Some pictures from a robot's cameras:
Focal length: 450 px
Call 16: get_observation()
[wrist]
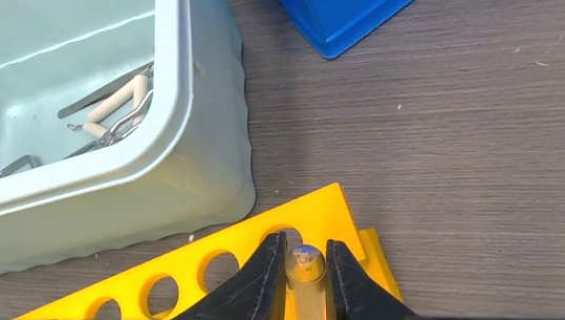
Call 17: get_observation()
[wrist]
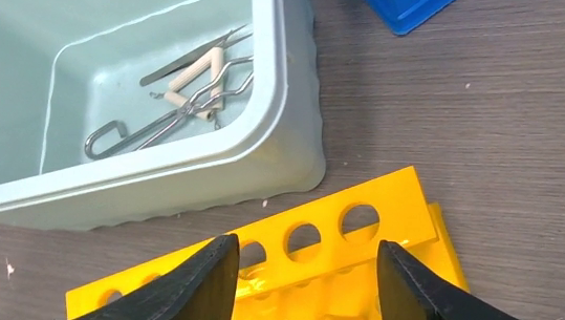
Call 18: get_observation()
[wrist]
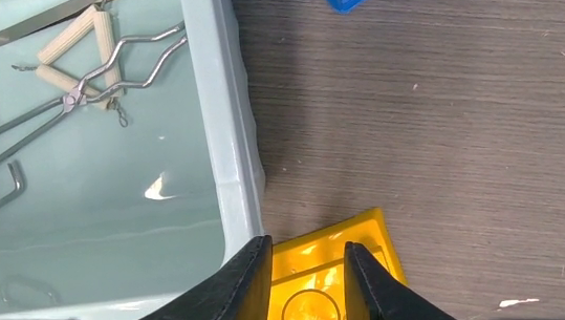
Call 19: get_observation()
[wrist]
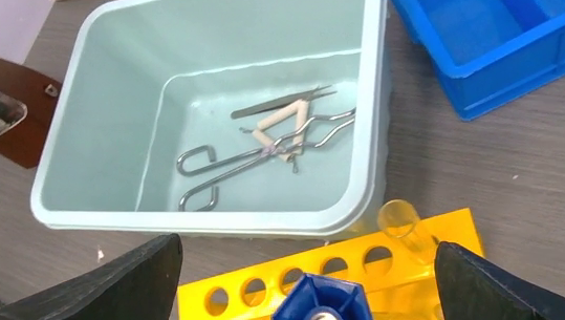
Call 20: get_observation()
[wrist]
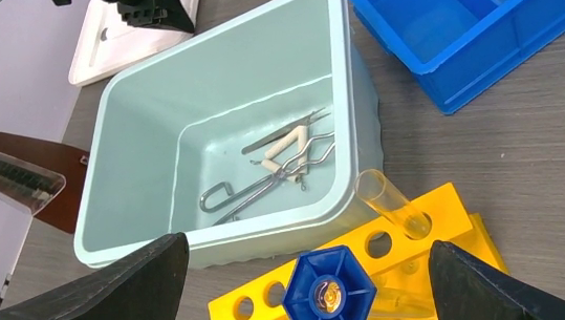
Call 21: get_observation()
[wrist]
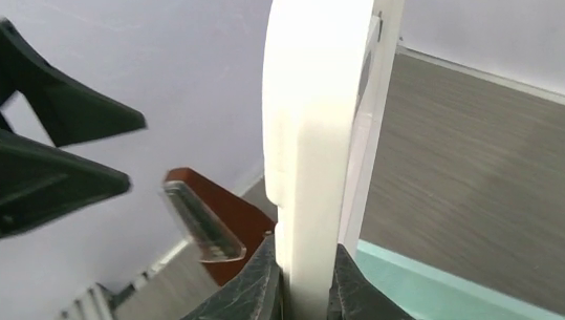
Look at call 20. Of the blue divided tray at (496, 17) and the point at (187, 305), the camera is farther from the point at (187, 305).
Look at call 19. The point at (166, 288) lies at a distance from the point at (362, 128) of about 6.9 inches.
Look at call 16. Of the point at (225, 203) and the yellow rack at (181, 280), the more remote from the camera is the point at (225, 203).
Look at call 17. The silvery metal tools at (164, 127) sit 16.5 inches from the camera.
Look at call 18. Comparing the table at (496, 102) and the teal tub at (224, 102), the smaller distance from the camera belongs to the teal tub.
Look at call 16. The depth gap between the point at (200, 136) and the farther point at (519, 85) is 3.1 inches.
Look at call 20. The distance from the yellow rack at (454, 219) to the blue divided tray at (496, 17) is 6.7 inches.
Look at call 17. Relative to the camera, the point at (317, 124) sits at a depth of 12.9 inches.
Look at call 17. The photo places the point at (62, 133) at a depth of 17.2 inches.
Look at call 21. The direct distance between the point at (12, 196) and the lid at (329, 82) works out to 10.3 inches.
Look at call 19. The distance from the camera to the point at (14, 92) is 22.8 inches.
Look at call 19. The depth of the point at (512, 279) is 4.0 inches.
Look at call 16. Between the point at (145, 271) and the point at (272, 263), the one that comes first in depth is the point at (272, 263).
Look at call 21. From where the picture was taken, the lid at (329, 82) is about 3.3 inches away.
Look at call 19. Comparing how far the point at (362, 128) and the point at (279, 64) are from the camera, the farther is the point at (279, 64).
